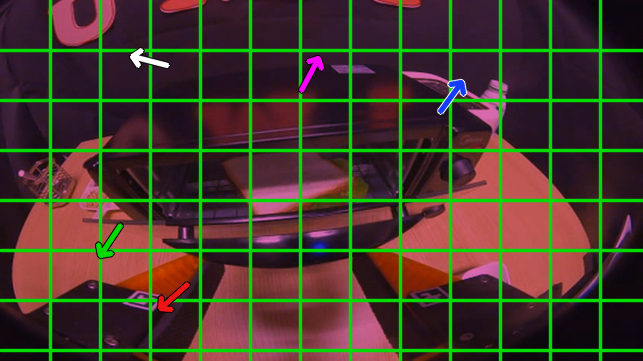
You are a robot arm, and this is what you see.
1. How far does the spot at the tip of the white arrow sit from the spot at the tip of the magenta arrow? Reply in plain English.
About 488 mm.
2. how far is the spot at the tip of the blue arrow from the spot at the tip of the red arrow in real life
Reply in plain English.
~882 mm
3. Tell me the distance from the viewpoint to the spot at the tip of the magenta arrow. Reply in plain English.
I'd say 548 mm.
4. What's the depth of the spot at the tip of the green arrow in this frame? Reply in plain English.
It's roughly 260 mm from the lens.
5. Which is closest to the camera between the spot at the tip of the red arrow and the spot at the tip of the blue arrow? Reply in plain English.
The spot at the tip of the red arrow sits closer.
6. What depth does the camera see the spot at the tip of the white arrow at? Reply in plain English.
It's 421 mm away.
